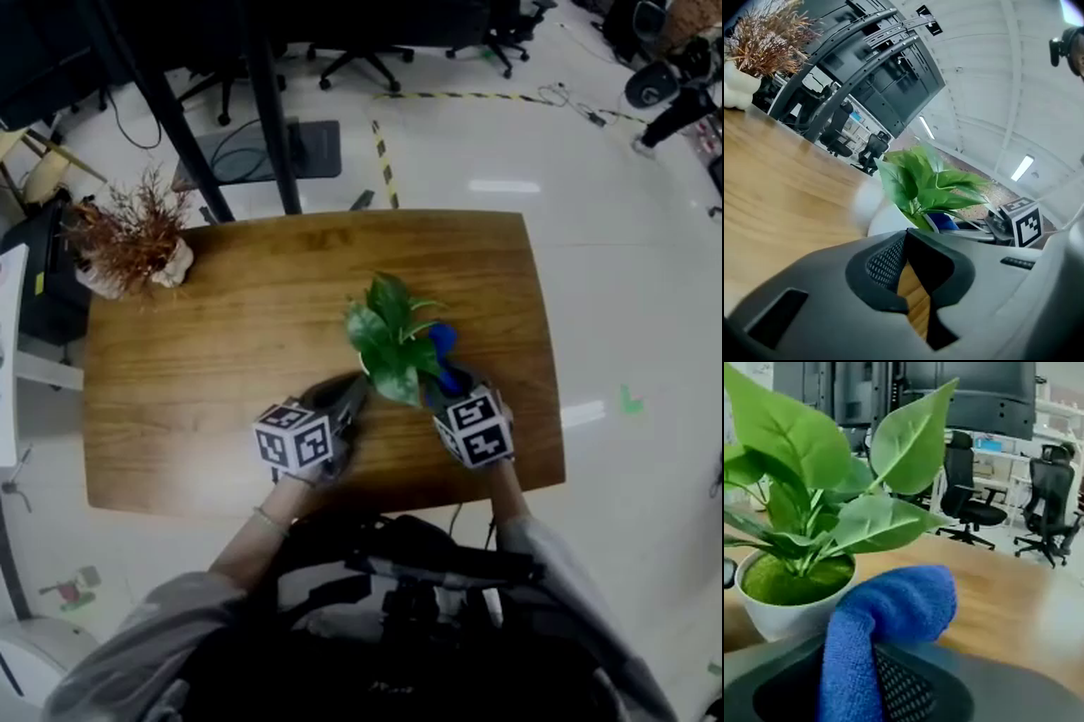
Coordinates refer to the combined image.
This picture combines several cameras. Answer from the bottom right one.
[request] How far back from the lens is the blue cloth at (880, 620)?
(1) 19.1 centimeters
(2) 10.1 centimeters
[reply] (2)
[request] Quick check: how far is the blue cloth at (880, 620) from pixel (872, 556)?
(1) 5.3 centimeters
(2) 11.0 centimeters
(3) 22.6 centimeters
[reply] (3)
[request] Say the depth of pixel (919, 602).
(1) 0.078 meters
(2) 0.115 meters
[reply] (2)
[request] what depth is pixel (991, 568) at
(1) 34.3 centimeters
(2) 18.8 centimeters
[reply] (1)
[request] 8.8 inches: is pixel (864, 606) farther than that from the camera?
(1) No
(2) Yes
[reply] (1)
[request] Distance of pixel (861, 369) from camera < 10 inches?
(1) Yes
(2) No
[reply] (2)
